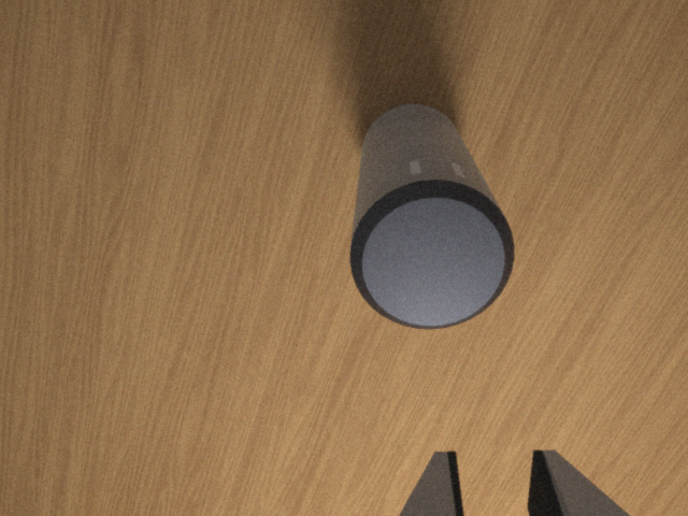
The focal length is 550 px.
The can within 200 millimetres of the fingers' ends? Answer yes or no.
Yes.
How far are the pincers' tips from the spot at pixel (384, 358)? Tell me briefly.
My estimate: 223 millimetres.
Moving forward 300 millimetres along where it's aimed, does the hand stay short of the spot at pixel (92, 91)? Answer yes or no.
No.
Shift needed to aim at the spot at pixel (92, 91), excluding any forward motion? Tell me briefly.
174 millimetres to the left and 68 millimetres up should do it.
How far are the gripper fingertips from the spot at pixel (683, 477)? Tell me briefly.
approx 352 millimetres
